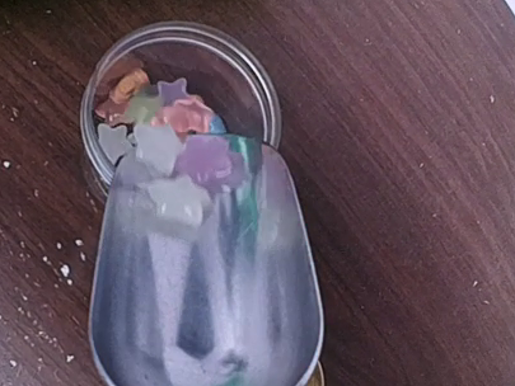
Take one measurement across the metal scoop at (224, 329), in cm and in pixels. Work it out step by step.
True size ≈ 5.5 cm
Edges: (94, 354), (320, 311)
Size in the image = sqrt((320 - 94)^2 + (354 - 311)^2) = 230 px
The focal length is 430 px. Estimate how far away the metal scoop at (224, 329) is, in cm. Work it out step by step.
Distance from the camera = focal length * true size / size in the image = 430 * 5.5 / 230 = 10.3 cm
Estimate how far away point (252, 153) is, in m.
0.130
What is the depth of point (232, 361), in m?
0.095
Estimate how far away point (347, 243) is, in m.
0.257
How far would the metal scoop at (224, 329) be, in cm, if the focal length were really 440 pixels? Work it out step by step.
Distance from the camera = focal length * true size / size in the image = 440 * 5.5 / 230 = 10.5 cm
